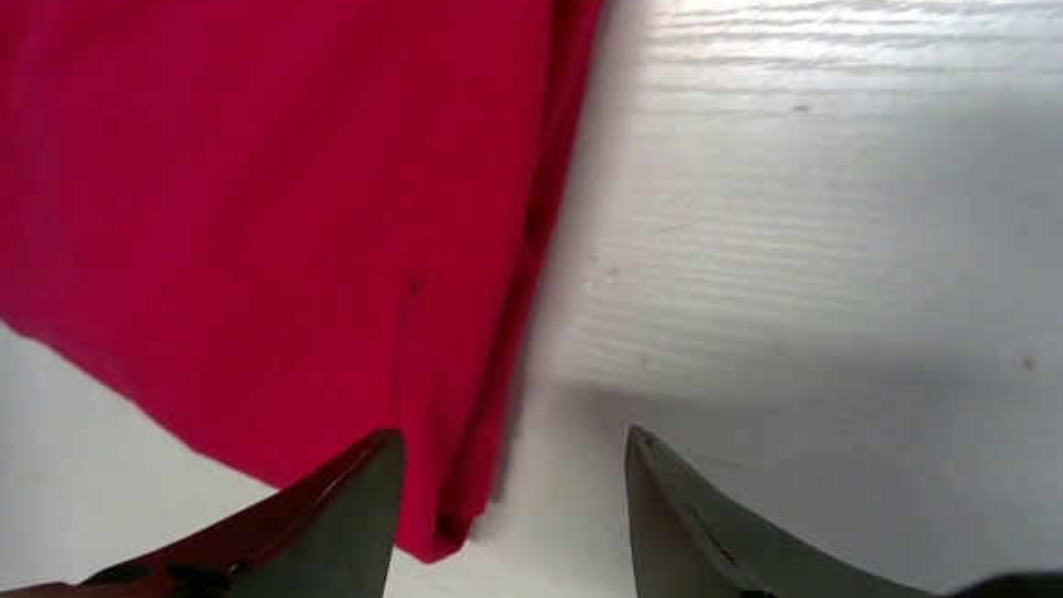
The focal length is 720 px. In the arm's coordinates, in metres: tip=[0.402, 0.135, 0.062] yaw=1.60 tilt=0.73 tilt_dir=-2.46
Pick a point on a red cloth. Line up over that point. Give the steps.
Red cloth: at (272, 140)
Going straight down, the gripper lands at: (606, 379)
Gap right in the picture: about -0.080 m
Gap up in the picture: about 0.059 m
Picture right, in the arm's axes = (cos(yaw), sin(yaw)) = (cos(1.60), sin(1.60)) = (-0.029, 1.000)
Picture up, in the arm's axes = (-sin(yaw), cos(yaw)) = (-1.000, -0.029)
Move = gap right * picture right + gap up * picture up = -0.080 * (-0.029, 1.000) + 0.059 * (-1.000, -0.029) = (-0.057, -0.082) m
Target = tip + move = (0.402, 0.135) + (-0.057, -0.082) = (0.345, 0.053) m
Distance to move = sqrt((-0.057)^2 + (-0.082)^2) = 0.100 m
Lined up before the move (within 0.02 m)? 0.100 >= 0.02, so no
